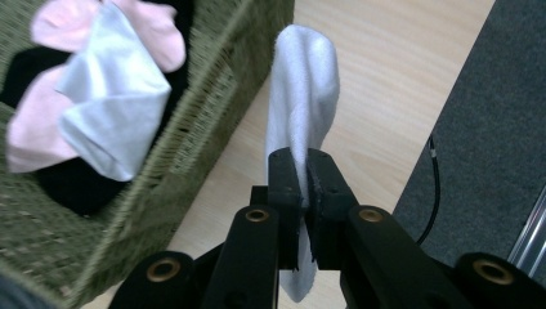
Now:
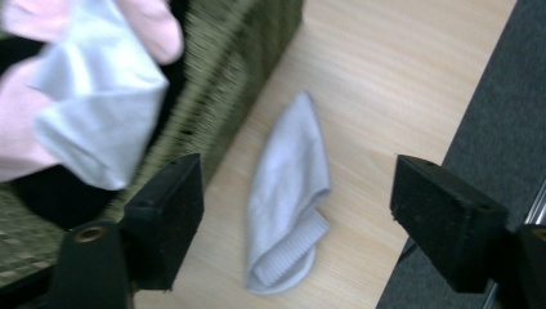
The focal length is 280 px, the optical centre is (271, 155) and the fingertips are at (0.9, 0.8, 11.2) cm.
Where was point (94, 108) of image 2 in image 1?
[108, 109]
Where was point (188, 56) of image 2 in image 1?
[191, 64]
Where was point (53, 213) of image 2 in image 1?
[69, 200]
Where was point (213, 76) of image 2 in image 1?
[205, 85]
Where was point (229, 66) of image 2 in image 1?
[224, 75]
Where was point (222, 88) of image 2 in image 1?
[219, 93]
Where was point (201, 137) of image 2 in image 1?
[197, 135]
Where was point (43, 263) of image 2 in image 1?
[62, 239]
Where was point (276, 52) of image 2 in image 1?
[267, 63]
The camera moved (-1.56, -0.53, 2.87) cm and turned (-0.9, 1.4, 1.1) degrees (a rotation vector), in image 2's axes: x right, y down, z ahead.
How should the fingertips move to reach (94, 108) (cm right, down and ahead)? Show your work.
In image 1: (108, 109)
Lens distortion: small
Without the rotation = (108, 109) rotated by (0.9, -1.4, -1.1) degrees = (97, 107)
Parallax in x = 97 - 94 = 3 px, too small to triangulate
Estimated depth: about 19.1 cm
Right of the camera = (x - centre x) * depth / focal length = (94 - 271) * 19.1 / 280 = -12.1 cm
Down from the camera = (y - centre y) * depth / focal length = (108 - 155) * 19.1 / 280 = -3.2 cm
Offset = (right, down, depth) - fingertips = (-12.1, -3.2, 19.1) - (0.9, 0.8, 11.2) = (-13.0, -4.0, 7.9) cm
Between the fingers? no
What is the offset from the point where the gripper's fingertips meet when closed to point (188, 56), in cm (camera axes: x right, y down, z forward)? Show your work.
In image 1: (191, 64)
Lens distortion: small
Without the rotation = (191, 64) rotated by (0.9, -1.4, -1.1) degrees = (181, 60)
Parallax in x = 181 - 188 = -7 px, too small to triangulate
Estimated depth: about 24.3 cm
Right of the camera = (x - centre x) * depth / focal length = (188 - 271) * 24.3 / 280 = -7.2 cm
Down from the camera = (y - centre y) * depth / focal length = (56 - 155) * 24.3 / 280 = -8.6 cm
Offset = (right, down, depth) - fingertips = (-7.2, -8.6, 24.3) - (0.9, 0.8, 11.2) = (-8.1, -9.4, 13.1) cm
Between the fingers? no
